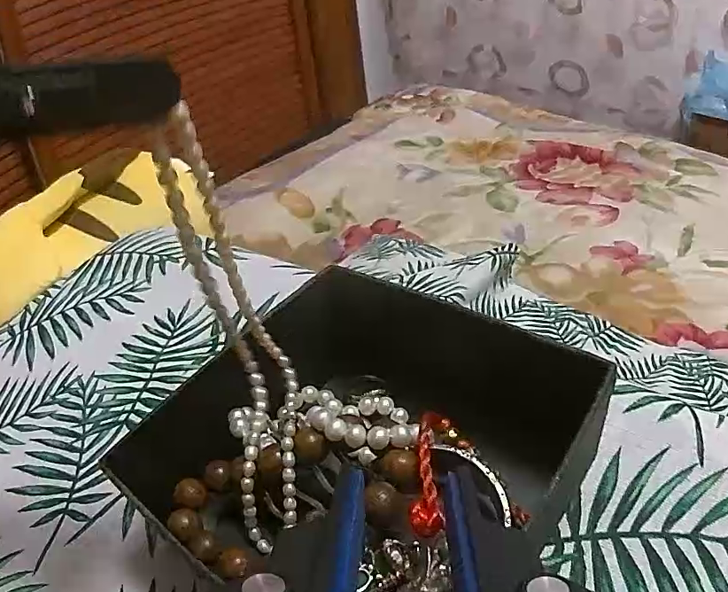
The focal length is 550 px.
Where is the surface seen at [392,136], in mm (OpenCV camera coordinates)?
(60, -355, 1173)

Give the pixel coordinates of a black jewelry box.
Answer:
(576, 413)

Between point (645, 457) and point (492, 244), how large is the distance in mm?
662

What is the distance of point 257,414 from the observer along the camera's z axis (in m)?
0.199

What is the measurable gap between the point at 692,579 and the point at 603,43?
1.944 m

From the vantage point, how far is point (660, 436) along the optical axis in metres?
0.194

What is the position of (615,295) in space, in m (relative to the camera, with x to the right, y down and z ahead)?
(0.339, -0.006, 0.684)

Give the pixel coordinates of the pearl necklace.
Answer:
(230, 275)

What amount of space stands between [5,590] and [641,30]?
204.3 centimetres

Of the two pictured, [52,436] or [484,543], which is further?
[52,436]

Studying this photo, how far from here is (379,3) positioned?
204.4 centimetres

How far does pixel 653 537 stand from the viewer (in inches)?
6.47

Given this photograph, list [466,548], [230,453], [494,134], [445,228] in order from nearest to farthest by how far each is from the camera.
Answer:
[466,548]
[230,453]
[445,228]
[494,134]

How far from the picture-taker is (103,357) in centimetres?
30.4

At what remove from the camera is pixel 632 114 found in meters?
1.724

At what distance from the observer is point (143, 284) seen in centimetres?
36.3

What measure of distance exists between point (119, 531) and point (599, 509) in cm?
19.9

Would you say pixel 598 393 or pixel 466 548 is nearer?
pixel 466 548

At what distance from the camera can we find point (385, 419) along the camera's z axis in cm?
18.6
